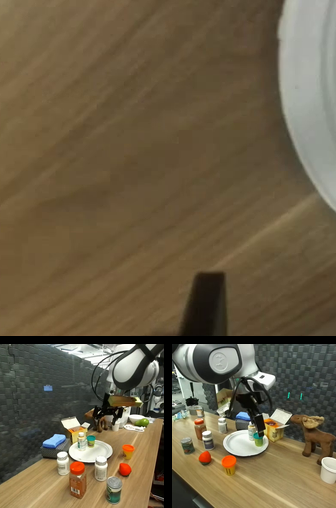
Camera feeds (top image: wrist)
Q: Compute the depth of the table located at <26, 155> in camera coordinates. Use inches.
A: 11.0 inches
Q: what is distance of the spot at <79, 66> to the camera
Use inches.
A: 10.2 inches
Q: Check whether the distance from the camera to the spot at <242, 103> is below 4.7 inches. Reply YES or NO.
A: NO
